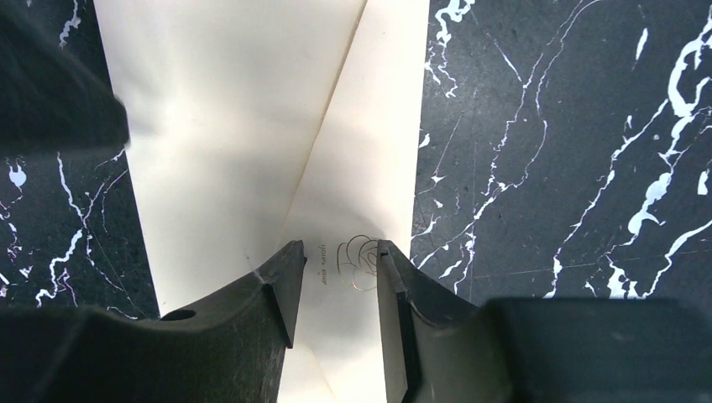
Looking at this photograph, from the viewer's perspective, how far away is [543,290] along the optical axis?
168 millimetres

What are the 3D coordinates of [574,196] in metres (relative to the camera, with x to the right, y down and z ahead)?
(0.092, -0.004, 0.152)

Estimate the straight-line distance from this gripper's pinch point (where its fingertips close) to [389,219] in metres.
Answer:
0.024

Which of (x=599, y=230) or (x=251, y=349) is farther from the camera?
(x=599, y=230)

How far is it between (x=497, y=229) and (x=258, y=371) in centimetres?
11.4

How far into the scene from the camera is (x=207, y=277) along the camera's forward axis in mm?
154

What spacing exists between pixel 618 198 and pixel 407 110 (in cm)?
10.0

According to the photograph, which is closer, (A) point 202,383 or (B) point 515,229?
(A) point 202,383

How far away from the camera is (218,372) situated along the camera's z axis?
0.058 m

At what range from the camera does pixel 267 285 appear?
3.70 inches

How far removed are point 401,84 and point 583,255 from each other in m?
0.113

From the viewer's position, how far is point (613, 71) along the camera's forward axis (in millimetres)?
135

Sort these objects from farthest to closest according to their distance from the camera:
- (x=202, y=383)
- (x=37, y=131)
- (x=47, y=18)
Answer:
(x=47, y=18), (x=37, y=131), (x=202, y=383)

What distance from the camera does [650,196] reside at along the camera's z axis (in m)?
0.154

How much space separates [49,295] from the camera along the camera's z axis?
0.155 meters

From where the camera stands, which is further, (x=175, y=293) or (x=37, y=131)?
(x=175, y=293)

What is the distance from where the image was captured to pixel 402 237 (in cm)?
15.3

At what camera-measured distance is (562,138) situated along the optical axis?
0.143 m

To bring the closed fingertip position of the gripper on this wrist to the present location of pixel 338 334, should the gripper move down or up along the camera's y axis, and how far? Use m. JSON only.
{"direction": "down", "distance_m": 0.042}

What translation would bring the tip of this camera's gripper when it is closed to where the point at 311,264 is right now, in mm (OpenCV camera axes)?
(-11, 8, 5)

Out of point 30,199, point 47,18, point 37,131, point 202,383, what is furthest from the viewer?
point 30,199

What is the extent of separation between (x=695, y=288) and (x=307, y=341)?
0.613 feet

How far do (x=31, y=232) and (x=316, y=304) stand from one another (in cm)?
11.9

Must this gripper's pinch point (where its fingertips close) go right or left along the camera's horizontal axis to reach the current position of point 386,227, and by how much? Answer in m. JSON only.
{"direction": "right", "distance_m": 0.020}

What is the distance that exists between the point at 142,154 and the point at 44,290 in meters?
0.080

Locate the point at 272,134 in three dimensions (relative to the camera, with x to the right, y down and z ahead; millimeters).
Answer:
(-31, -26, 134)

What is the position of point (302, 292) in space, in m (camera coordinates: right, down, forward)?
(-0.024, 0.038, 0.159)
